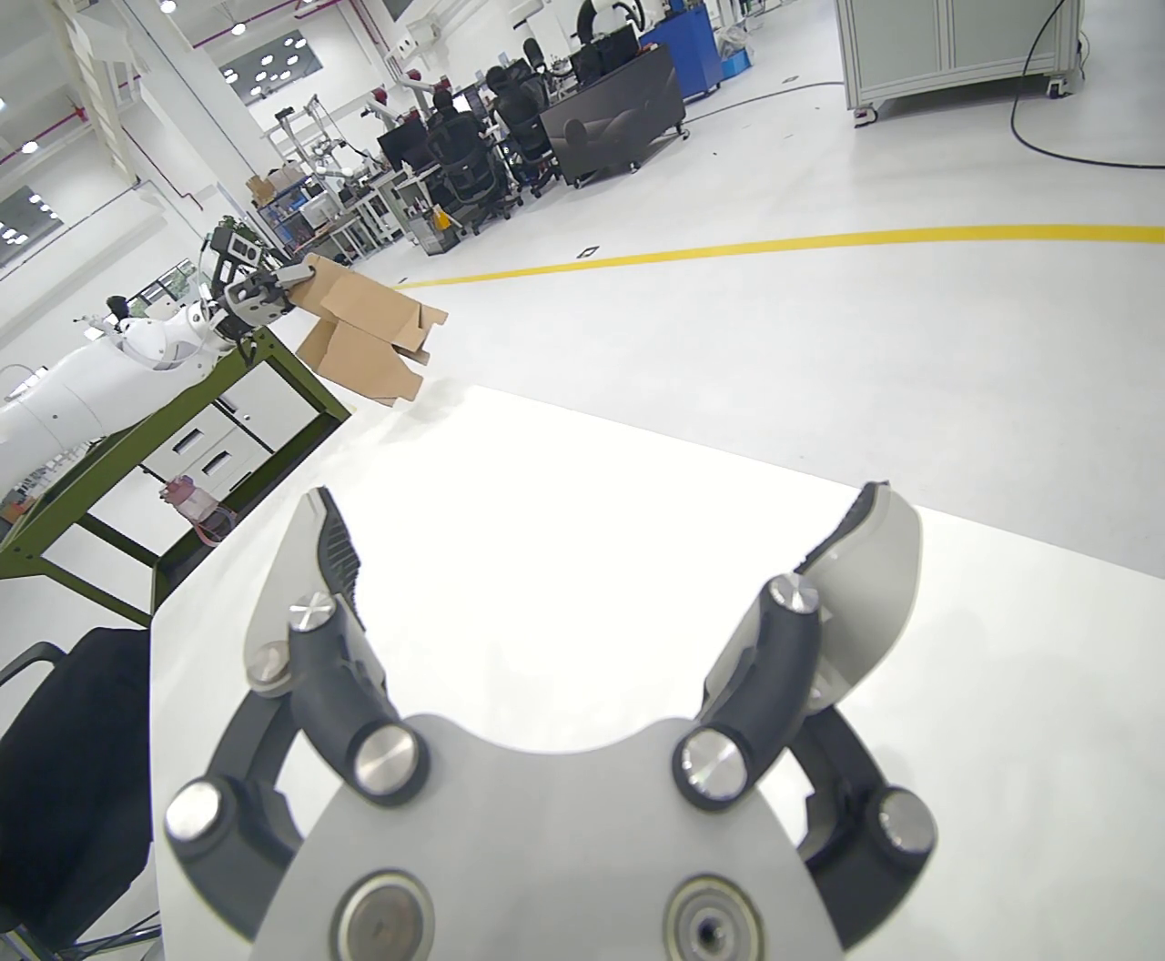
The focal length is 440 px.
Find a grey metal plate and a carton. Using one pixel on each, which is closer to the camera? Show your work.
Grey metal plate: at (535, 855), depth ≈ 4.9 cm
Carton: at (366, 331), depth ≈ 58.3 cm
Comparison: 4.9 < 58.3
Closer to the camera: grey metal plate
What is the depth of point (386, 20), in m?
5.57
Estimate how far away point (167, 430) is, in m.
0.82
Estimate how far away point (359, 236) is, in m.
5.54
